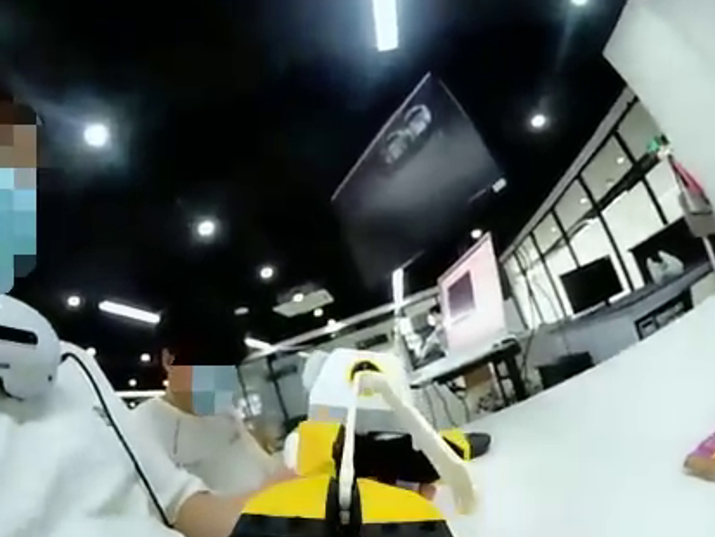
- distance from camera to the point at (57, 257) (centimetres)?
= 274.6
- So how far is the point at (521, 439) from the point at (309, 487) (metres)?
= 0.428
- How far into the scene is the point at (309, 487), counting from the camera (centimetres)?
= 9.5
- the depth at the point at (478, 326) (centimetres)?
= 85.1
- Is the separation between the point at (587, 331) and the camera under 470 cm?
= yes
